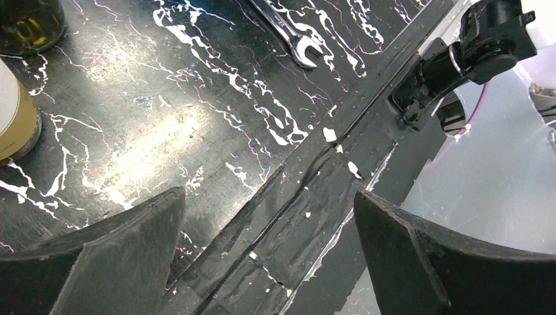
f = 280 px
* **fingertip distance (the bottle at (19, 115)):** 182 mm
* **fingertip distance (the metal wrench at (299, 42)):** 278 mm
